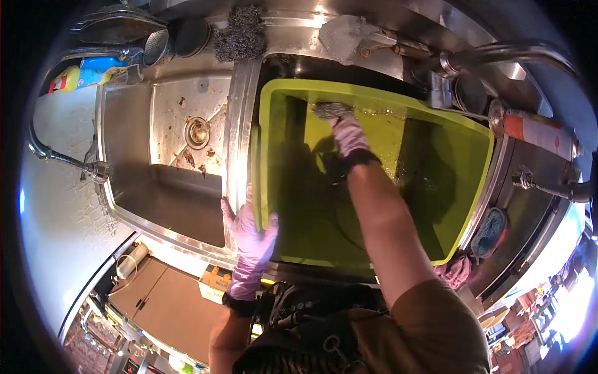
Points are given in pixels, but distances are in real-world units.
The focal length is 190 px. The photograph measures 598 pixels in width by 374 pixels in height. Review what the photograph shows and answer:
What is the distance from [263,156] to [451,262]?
50.0 cm

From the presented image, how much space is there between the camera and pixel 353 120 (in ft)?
1.293

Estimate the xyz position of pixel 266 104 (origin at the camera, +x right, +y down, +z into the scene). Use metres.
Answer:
(-0.067, -0.127, 0.253)

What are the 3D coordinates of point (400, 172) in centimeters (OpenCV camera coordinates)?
(28.1, -6.2, 56.8)

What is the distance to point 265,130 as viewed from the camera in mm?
270

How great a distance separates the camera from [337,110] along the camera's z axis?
16.07 inches

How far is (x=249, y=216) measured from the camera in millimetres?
310

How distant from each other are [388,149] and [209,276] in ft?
4.989

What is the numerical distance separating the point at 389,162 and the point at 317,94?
0.297m

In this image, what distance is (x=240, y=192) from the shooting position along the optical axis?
1.103ft

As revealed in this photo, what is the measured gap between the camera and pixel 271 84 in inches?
9.36

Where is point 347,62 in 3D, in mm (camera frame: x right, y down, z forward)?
(51, -193, 235)

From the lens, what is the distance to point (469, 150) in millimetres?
335

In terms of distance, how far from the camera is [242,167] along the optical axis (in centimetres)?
31.7

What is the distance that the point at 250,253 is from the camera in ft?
1.061
